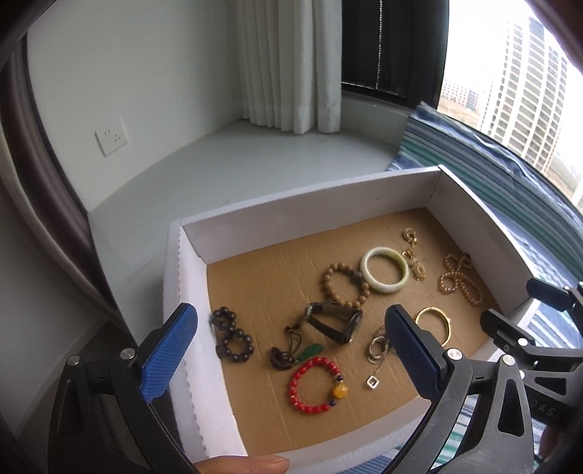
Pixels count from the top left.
Q: From where this photo was taken, how far away is the wall socket at <111, 137>? Measure in cm. If something is missing from the image, reply N/A.
A: Roughly 44 centimetres.
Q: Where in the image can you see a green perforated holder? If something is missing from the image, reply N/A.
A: N/A
